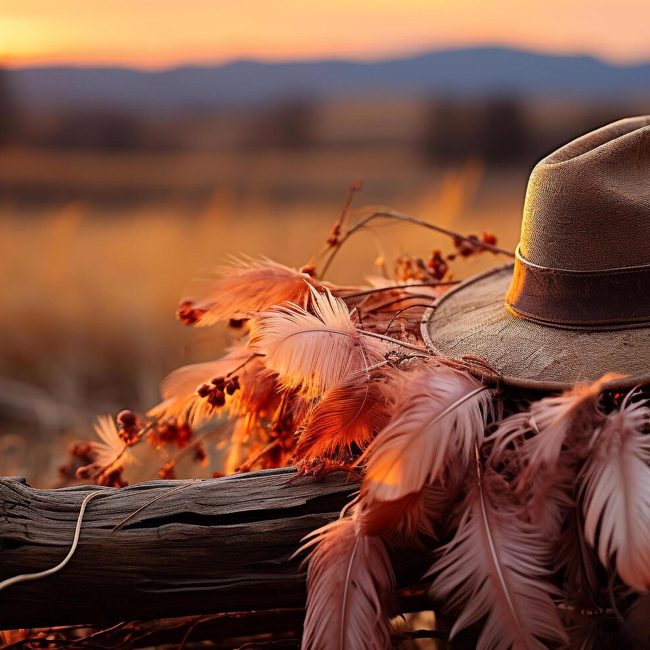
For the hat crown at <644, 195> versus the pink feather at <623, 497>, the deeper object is the hat crown.
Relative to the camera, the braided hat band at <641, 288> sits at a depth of 28 inches.
